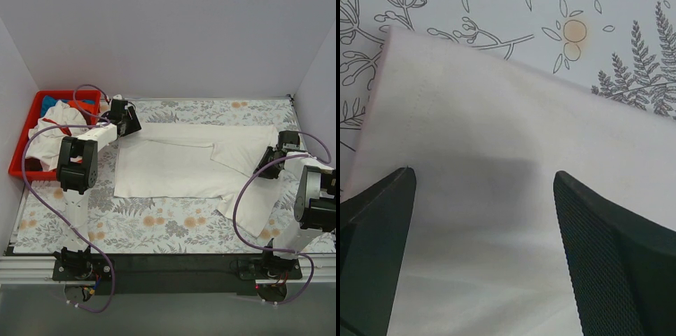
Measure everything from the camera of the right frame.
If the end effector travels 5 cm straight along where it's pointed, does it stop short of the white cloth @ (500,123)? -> Nope
